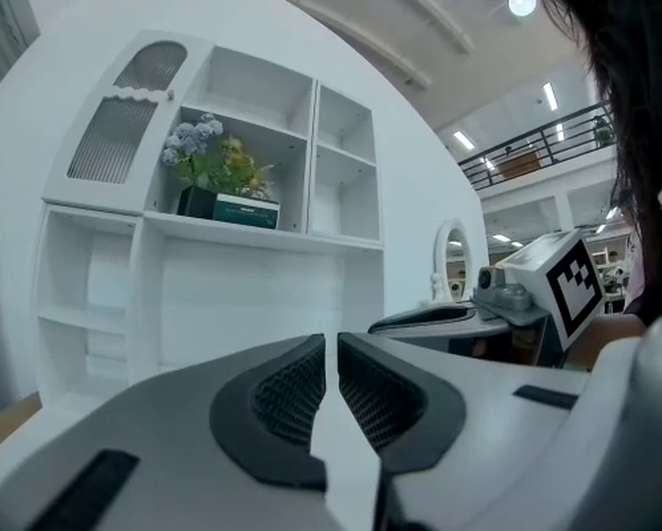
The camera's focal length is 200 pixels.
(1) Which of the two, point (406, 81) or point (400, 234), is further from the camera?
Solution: point (406, 81)
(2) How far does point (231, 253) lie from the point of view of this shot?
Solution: 65.4 cm
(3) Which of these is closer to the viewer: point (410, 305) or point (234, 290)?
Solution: point (234, 290)
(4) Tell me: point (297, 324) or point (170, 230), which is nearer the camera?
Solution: point (170, 230)
